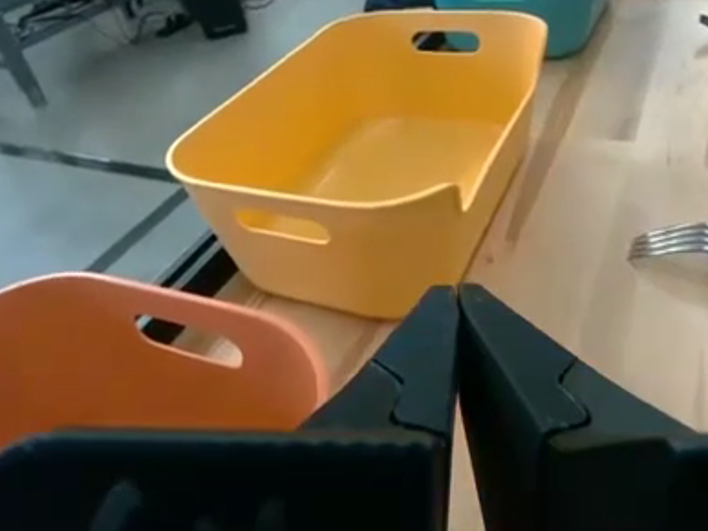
Looking at the picture, what's the actual width of the yellow bin (cm)? Answer: 20.8
How far from the camera would you say the yellow bin is (cm)? Answer: 39.7
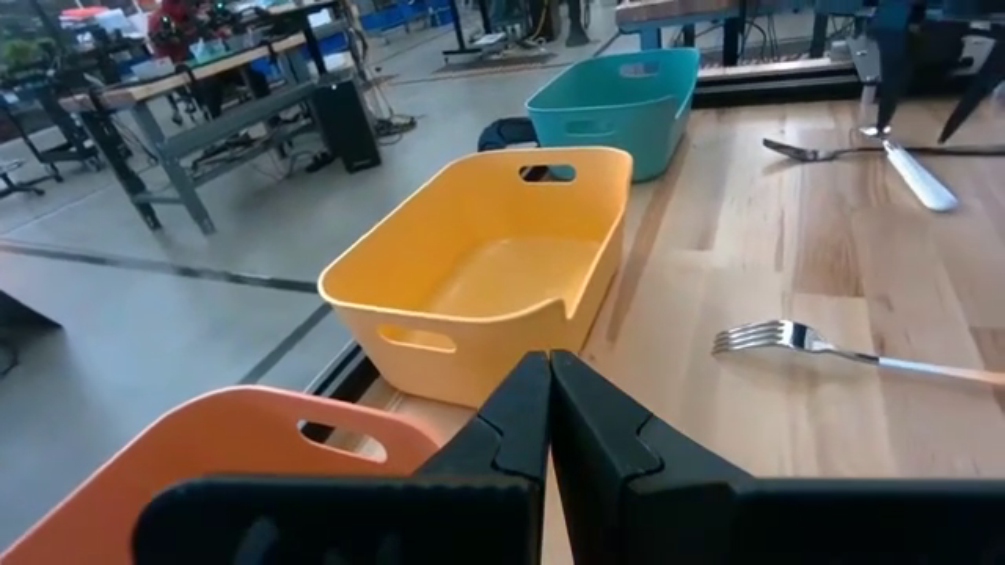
Looking at the picture, what's the actual width of the orange bin (cm)? Answer: 20.9
How far from the camera would you say the orange bin is (cm)? Answer: 40.2
